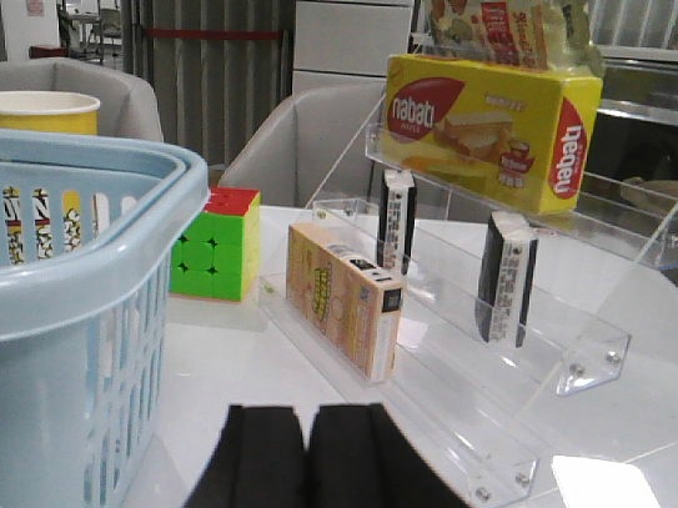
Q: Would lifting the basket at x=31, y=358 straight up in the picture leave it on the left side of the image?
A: Yes.
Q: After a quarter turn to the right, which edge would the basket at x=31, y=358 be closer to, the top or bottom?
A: Top.
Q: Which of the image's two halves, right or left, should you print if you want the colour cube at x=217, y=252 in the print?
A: Left.
